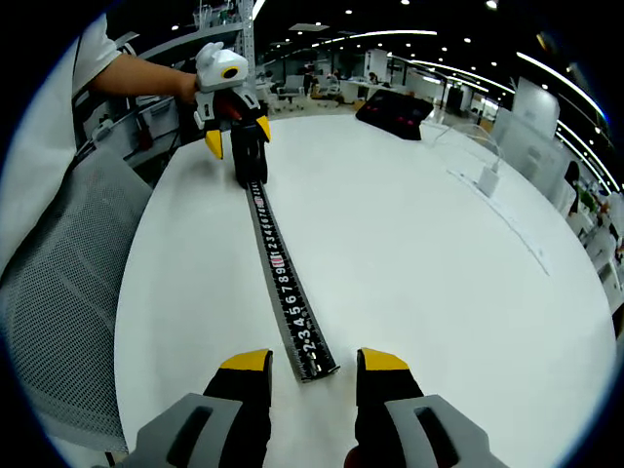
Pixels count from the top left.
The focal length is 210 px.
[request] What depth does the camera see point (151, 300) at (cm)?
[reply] 15.6 centimetres.
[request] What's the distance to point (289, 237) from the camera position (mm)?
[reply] 218 millimetres.
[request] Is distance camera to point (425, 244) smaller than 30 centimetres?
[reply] Yes.
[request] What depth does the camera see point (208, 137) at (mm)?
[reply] 263 millimetres.
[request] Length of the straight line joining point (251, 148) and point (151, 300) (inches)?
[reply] 8.8 inches.
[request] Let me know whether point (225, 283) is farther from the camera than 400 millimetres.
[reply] No.
